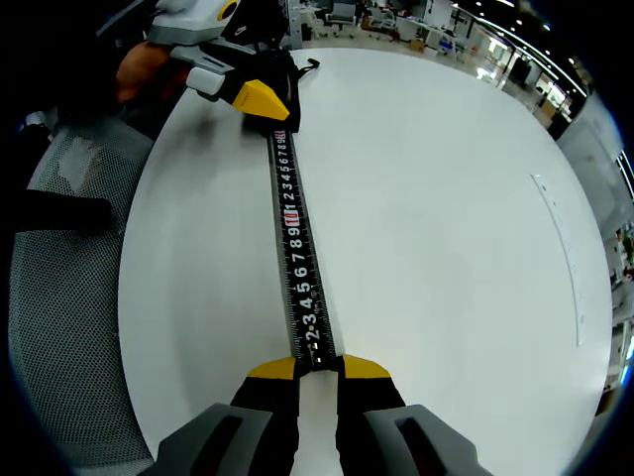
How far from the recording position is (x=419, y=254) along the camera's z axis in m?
0.141

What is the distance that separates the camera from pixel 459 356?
117 mm

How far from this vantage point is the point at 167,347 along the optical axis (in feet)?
0.403

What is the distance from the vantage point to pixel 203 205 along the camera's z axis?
0.158 metres

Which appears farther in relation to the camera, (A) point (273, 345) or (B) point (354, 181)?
(B) point (354, 181)

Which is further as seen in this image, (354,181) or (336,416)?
(354,181)

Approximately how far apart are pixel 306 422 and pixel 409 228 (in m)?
0.159

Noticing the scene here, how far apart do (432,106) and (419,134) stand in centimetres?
8.2

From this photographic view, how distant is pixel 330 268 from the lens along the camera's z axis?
140 mm

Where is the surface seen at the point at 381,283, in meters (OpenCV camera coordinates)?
(0.041, 0.021, 0.136)

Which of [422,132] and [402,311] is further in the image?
[422,132]

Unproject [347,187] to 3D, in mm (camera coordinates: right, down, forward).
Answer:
(21, -50, 159)

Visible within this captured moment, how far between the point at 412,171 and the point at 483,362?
176 mm

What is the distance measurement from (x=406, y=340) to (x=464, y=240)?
0.307ft

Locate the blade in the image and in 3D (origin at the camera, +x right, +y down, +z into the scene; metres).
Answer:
(293, 229), at (-0.017, -0.014, 0.133)

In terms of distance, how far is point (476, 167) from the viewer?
0.550 ft

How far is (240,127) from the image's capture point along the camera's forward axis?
18.8cm

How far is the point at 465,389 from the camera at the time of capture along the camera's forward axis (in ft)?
0.354
